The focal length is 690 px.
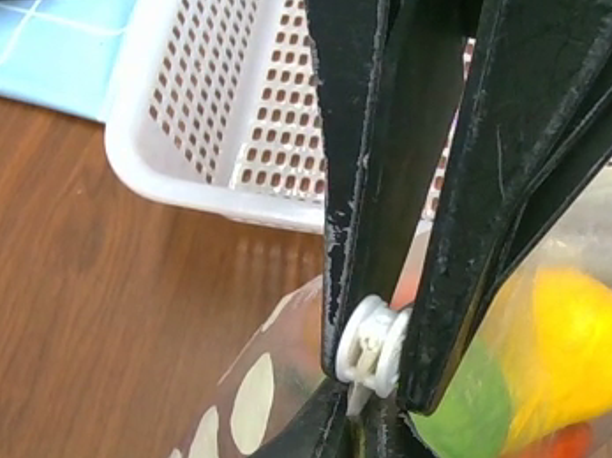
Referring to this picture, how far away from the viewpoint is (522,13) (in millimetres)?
87

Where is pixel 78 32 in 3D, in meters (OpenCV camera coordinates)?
(-0.155, -0.135, 0.509)

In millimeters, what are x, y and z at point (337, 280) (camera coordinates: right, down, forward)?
(6, 9, 115)

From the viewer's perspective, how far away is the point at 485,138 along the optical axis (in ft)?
0.311

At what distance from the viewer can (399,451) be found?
9.9 cm

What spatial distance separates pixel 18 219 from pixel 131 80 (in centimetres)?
14.7

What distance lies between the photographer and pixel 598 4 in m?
0.082

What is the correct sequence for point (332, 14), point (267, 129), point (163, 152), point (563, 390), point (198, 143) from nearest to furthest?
point (332, 14) < point (563, 390) < point (163, 152) < point (198, 143) < point (267, 129)

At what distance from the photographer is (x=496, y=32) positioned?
0.293 feet

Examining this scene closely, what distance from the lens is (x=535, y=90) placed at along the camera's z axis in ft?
0.294

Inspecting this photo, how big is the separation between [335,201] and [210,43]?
34.6cm

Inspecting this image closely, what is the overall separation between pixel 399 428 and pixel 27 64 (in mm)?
461

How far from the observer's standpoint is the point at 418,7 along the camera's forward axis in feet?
0.337

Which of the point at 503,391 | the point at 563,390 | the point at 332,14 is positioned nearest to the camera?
the point at 332,14

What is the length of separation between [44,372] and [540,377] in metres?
0.293

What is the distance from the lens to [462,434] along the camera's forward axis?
21.3 cm

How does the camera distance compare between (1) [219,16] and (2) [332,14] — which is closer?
(2) [332,14]

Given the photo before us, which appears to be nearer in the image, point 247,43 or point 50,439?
point 50,439

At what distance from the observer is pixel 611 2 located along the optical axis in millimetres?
82

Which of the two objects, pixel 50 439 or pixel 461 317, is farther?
pixel 50 439

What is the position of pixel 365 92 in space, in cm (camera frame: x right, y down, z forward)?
(0.9, -2.0, 10.2)

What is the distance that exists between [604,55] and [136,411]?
0.368 meters

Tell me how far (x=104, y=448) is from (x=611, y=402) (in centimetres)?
27.6
